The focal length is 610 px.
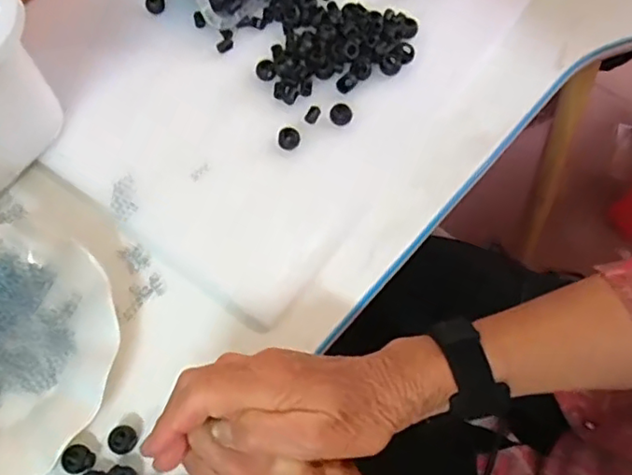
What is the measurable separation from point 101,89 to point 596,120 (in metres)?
1.122

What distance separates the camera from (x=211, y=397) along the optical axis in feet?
1.065

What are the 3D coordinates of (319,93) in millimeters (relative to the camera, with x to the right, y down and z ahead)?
(3, -119, 506)

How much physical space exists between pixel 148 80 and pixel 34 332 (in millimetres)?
227

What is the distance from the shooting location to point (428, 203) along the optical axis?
1.545 ft

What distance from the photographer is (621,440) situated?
40.0 centimetres

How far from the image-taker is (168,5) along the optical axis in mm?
560

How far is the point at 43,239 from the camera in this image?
0.441 metres

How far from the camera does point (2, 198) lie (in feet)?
1.599

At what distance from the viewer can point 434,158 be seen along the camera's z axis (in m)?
0.487

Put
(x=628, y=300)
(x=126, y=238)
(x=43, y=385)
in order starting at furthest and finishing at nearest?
(x=126, y=238) > (x=43, y=385) > (x=628, y=300)

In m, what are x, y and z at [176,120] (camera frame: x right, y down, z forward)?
(-0.113, -0.095, 0.497)

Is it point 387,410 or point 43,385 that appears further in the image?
point 43,385

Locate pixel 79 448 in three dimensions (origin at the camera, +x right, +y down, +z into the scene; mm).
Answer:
(-152, 135, 393)

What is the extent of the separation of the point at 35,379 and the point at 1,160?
16.9 cm

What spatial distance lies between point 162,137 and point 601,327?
0.346 metres

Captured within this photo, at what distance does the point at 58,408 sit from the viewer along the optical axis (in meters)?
0.395

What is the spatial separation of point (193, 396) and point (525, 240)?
2.852 feet

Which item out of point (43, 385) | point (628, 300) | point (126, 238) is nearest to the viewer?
point (628, 300)

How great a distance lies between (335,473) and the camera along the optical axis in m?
0.341

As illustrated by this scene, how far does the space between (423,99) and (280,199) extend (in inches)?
5.91

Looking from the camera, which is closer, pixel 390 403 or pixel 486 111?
pixel 390 403

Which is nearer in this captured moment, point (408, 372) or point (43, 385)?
point (408, 372)
